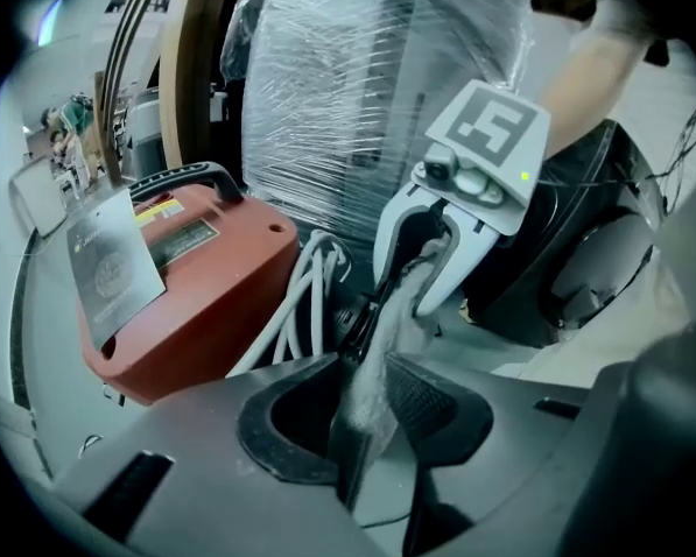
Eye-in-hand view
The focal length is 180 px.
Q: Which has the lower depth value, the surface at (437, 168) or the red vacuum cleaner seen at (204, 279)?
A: The nearer one is the red vacuum cleaner seen at (204, 279).
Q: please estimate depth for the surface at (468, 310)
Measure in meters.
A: 0.647 meters.
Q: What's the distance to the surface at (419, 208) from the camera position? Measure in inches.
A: About 5.5 inches.
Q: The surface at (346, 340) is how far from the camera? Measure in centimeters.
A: About 12.2 centimeters from the camera.
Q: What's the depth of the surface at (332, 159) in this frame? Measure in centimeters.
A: It's roughly 31.4 centimeters from the lens.
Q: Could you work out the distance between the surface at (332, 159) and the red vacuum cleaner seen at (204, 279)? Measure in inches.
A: ~13.5 inches
